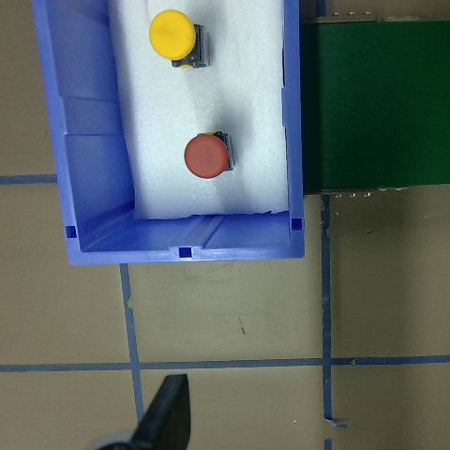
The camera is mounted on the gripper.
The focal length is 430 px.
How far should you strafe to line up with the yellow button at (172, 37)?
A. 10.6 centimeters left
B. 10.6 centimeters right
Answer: A
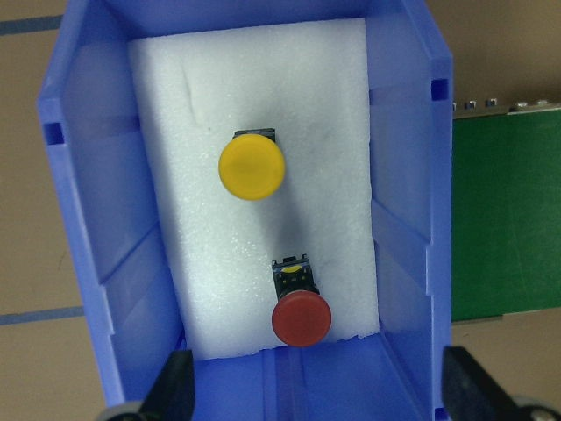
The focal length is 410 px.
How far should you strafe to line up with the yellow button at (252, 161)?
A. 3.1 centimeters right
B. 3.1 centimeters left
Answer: B
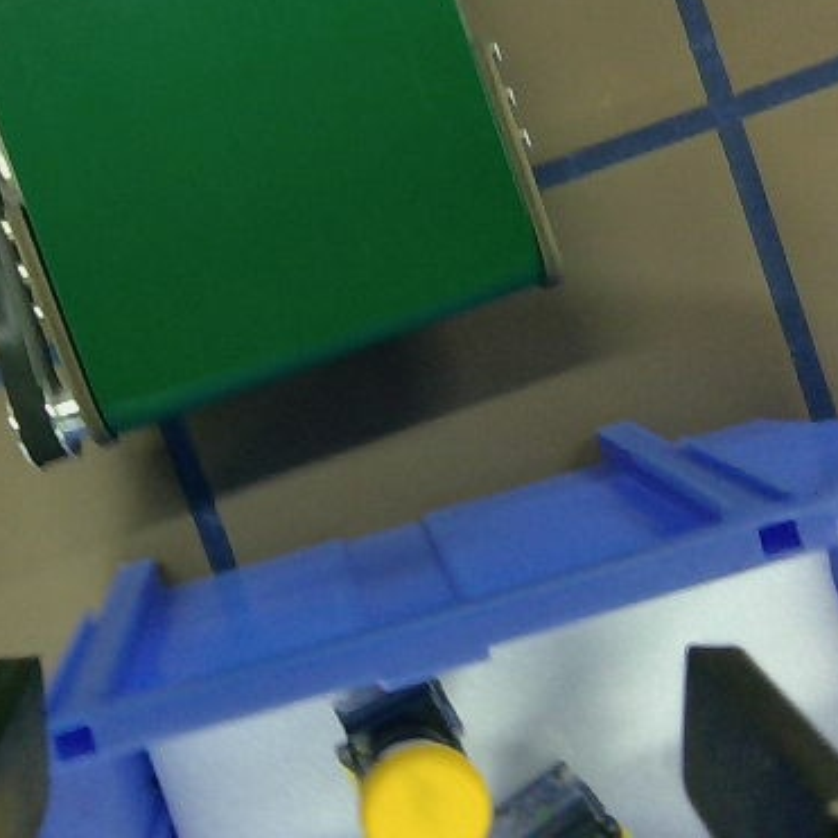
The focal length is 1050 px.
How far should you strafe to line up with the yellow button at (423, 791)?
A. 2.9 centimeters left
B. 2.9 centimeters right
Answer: B
